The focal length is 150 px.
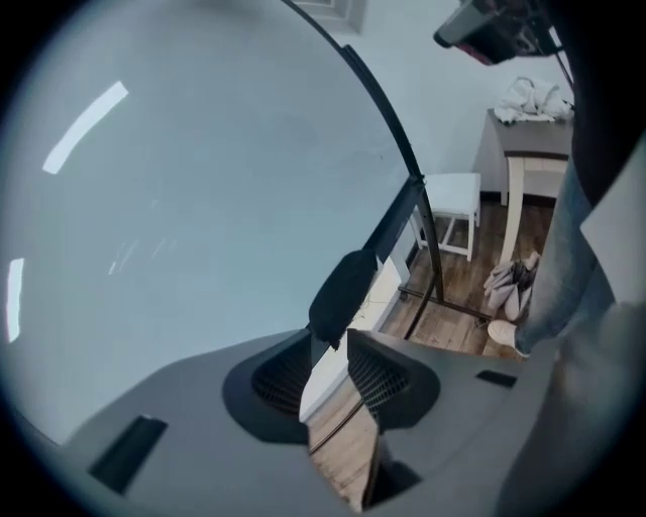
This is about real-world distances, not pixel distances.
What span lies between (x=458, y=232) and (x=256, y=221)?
139.8 centimetres

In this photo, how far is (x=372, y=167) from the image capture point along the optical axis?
9.33 inches

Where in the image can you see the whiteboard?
[182,201]

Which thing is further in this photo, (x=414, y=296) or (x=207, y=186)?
(x=414, y=296)

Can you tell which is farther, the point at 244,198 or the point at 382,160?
the point at 382,160

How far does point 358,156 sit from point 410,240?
102.4 centimetres

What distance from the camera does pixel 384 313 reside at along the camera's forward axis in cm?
93.2

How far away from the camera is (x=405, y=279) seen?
1.024 meters

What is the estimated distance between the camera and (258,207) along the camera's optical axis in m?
0.151

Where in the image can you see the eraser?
(345,294)

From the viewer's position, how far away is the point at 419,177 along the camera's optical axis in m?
0.304

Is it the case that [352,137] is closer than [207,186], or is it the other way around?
[207,186]

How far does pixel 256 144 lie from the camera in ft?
0.440

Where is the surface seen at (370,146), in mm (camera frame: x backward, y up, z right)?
(-227, 193, 79)

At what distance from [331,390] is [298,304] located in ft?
3.253

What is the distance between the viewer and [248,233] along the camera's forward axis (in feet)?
0.492

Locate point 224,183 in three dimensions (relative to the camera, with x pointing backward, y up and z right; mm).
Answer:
(-126, 73, -100)

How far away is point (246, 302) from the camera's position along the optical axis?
0.525 feet

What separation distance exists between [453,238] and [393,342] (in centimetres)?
131.4
